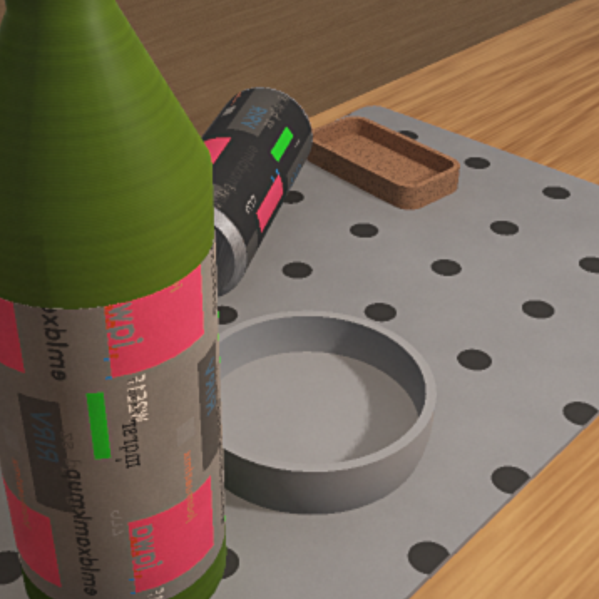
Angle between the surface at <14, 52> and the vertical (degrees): 27°
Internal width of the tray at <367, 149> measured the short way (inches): 1.5 inches
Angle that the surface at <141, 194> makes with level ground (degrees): 64°
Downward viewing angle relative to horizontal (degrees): 35°
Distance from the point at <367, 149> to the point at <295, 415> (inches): 9.5 inches
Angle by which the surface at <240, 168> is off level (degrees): 27°
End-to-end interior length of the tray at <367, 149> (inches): 3.2 inches
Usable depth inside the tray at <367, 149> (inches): 0.4 inches
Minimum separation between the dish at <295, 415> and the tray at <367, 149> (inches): 5.3 inches
